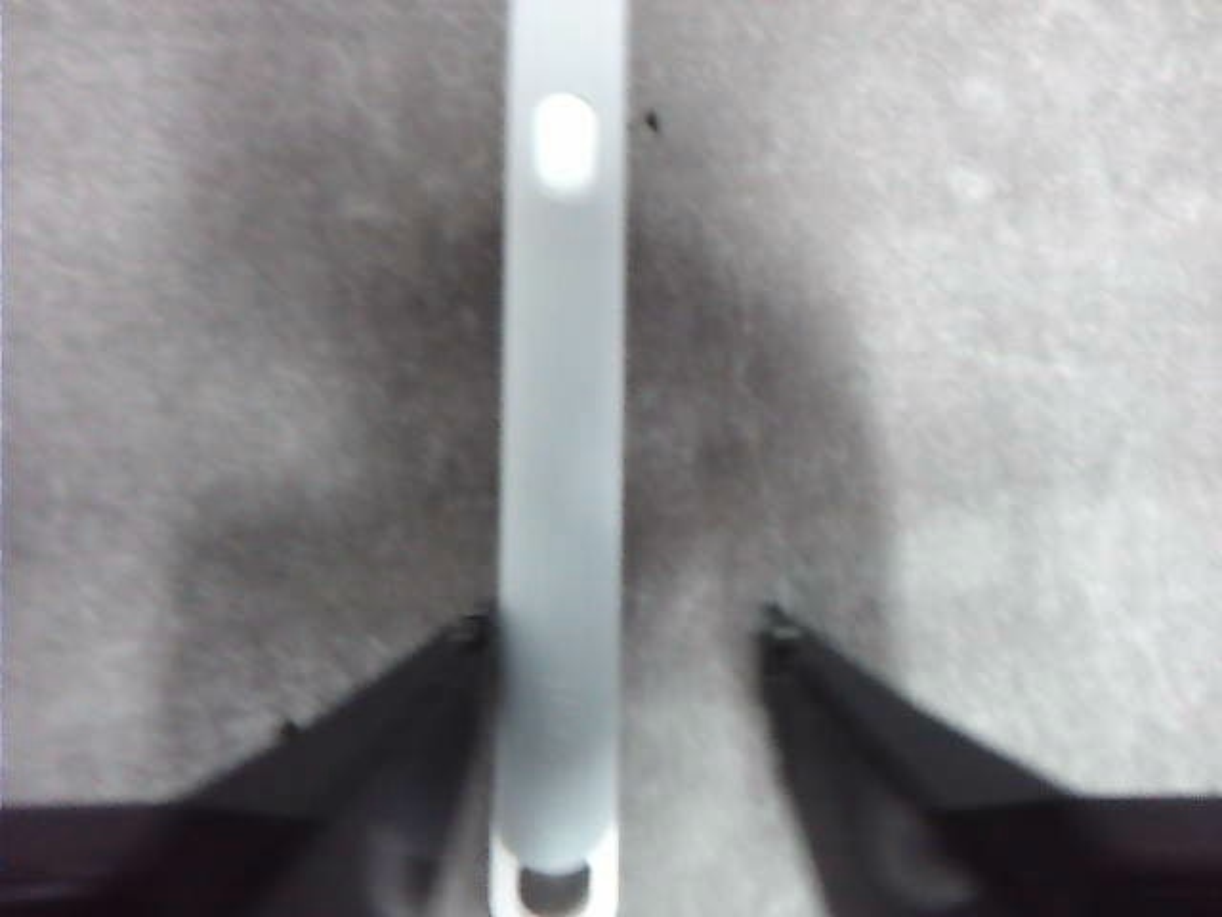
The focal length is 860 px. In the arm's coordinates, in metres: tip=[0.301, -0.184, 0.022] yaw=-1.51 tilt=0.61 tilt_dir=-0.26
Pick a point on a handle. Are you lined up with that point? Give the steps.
Handle: at (564, 478)
Where the gripper would land, going straight down: (624, 635)
Offset right in the image ≈ -0.011 m
Offset up in the image ≈ 0.022 m
Image right, in the arm's axes = (cos(yaw), sin(yaw)) = (cos(-1.51), sin(-1.51)) = (0.061, -0.998)
Image up, in the arm's axes = (-sin(yaw), cos(yaw)) = (0.998, 0.061)
Move = offset right * image right + offset up * image up = -0.011 * (0.061, -0.998) + 0.022 * (0.998, 0.061) = (0.021, 0.012) m
Target = tip + move = (0.301, -0.184) + (0.021, 0.012) = (0.322, -0.172) m
Length of the move = sqrt(0.021^2 + 0.012^2) = 0.024 m
Lined up (within 0.02 m)? 0.024 >= 0.02, so no
